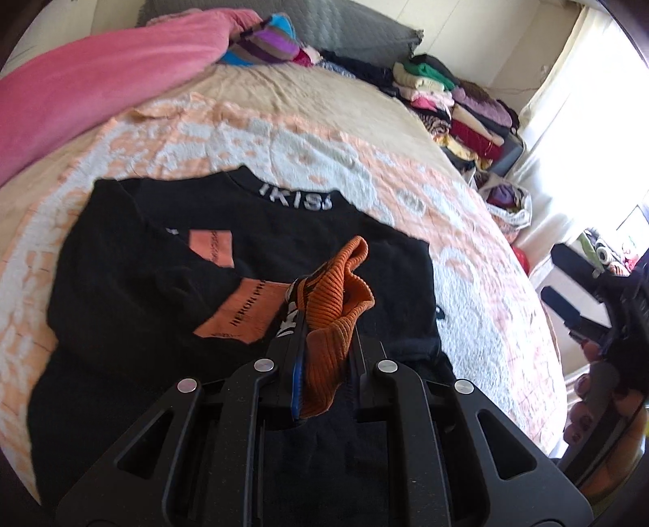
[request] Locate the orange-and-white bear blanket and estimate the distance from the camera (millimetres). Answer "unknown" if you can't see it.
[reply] (467, 260), 401 millimeters
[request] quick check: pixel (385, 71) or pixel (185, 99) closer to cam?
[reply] pixel (185, 99)
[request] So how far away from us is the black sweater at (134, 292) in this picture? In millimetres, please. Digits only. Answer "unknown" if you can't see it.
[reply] 145
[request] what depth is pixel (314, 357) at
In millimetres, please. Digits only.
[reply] 90
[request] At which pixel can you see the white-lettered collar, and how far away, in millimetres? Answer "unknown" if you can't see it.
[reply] (296, 199), 285 millimeters
